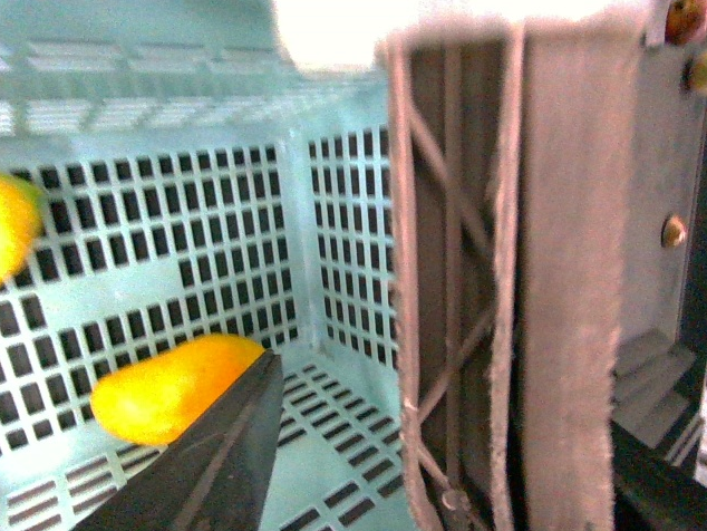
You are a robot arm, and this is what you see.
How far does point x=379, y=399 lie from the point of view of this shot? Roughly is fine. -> 34 centimetres
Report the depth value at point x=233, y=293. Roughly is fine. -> 34 centimetres
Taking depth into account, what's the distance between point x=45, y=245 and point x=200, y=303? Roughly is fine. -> 10 centimetres
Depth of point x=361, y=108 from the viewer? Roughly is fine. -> 29 centimetres
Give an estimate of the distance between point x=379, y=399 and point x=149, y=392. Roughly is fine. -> 16 centimetres
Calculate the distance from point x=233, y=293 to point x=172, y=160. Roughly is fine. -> 10 centimetres
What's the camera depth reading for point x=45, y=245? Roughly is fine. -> 26 centimetres
